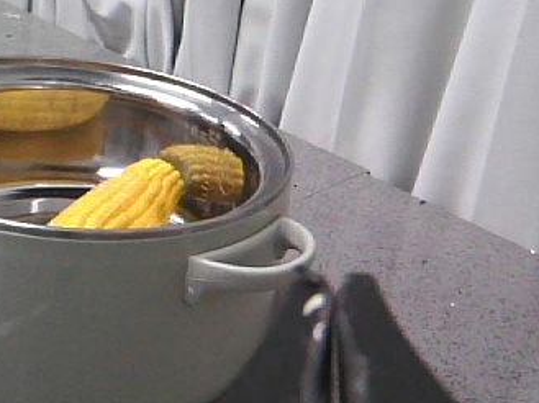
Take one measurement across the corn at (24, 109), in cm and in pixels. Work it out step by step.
True size ≈ 2.7 cm
Opposite edges: (24, 89), (24, 130)
Size in the image = 130 - 89 = 41 px
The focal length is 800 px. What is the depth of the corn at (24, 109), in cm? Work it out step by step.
Distance from the camera = focal length * true size / size in the image = 800 * 2.7 / 41 = 52.7 cm
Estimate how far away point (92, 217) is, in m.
0.449
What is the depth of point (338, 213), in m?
0.726
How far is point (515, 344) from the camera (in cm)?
58.7
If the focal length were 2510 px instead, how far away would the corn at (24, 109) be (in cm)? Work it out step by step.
Distance from the camera = focal length * true size / size in the image = 2510 * 2.7 / 41 = 165.3 cm
